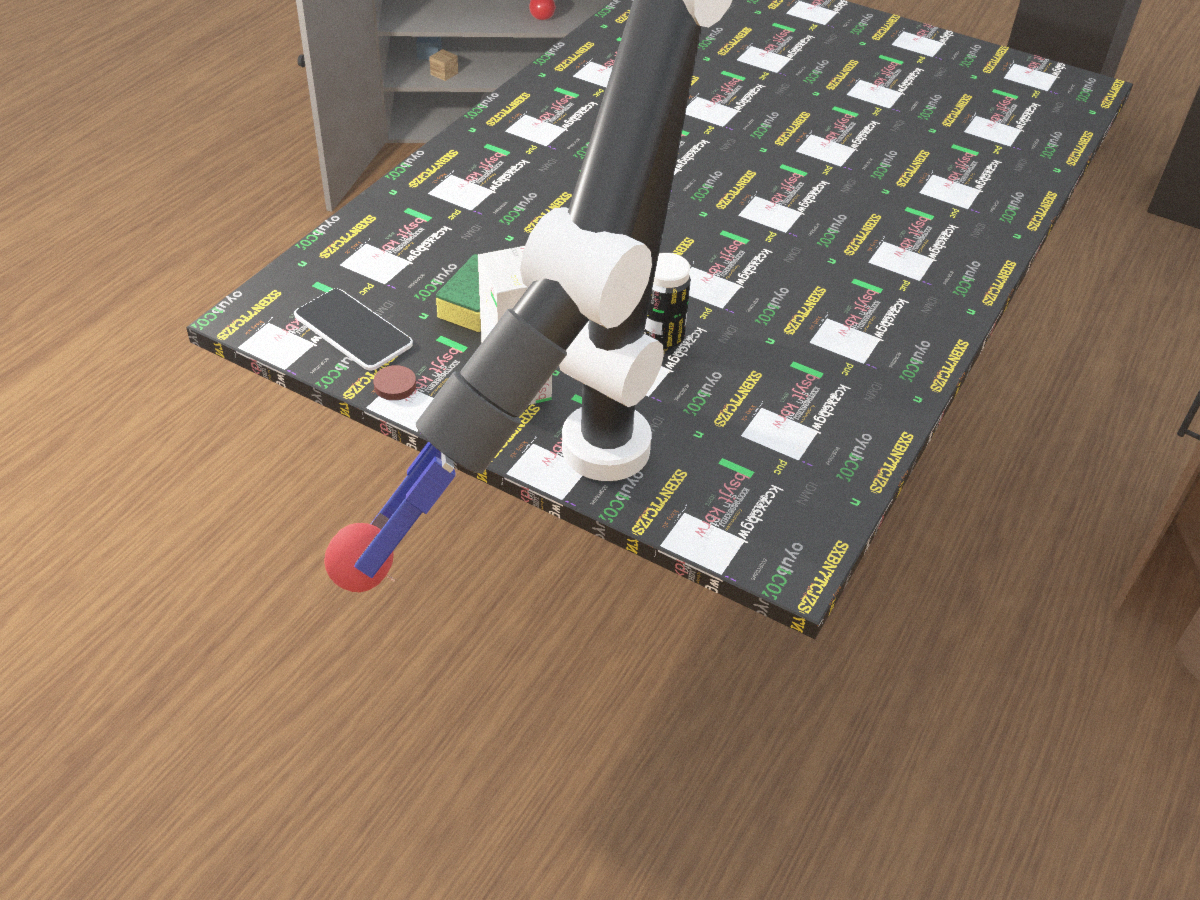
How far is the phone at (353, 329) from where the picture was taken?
Around 1.65 m.
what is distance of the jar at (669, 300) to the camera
Approximately 1.59 m.
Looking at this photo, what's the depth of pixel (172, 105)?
Close to 3.25 m.
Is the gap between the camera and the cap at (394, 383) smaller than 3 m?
Yep.
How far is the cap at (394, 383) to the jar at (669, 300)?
The distance is about 0.36 m.
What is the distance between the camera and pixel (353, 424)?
Somewhere near 2.46 m.
